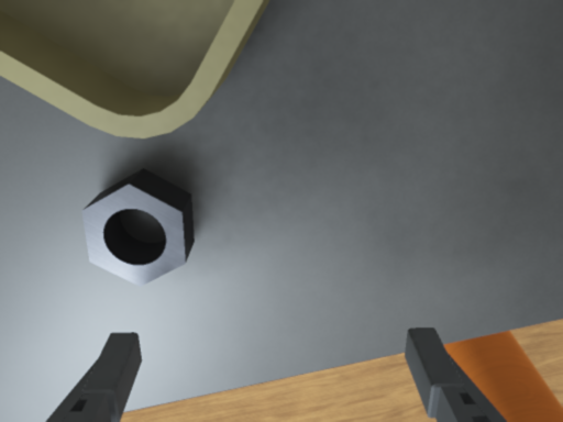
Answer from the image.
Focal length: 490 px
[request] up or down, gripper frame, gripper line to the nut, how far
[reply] up 0.019m
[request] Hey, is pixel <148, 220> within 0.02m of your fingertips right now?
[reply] no
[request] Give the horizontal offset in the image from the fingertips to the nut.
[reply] left 0.040m
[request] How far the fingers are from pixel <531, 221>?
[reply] around 0.081m
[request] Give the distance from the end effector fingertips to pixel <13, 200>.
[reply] around 0.084m
